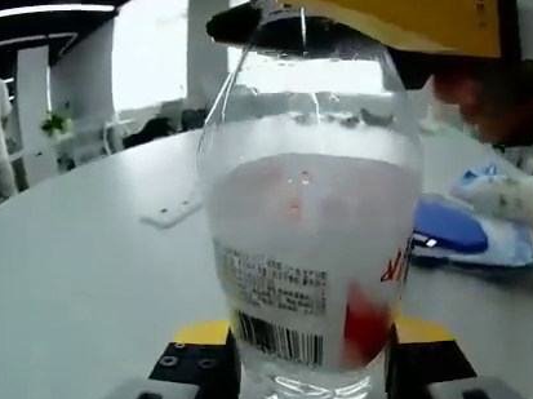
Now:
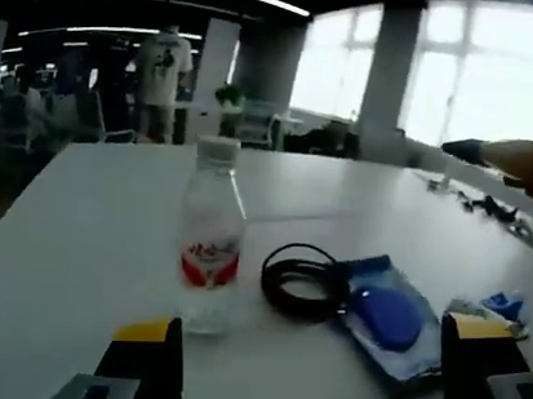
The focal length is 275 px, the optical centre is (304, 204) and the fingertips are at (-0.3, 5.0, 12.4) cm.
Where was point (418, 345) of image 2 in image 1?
[489, 235]
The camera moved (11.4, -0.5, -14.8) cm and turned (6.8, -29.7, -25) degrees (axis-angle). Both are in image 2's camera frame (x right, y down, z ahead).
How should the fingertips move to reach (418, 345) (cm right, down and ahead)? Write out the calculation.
Match in image 1: (489, 235)
Lens distortion: too large to triangulate
Depth by eye ≈ 25.5 cm
Right of the camera ≈ 12.6 cm
Down from the camera ≈ 15.5 cm
From the fingertips = (right, down, depth) − fingertips = (12.6, 15.5, 25.5) − (-0.3, 5.0, 12.4) = (12.9, 10.5, 13.1) cm
Between the fingers? no
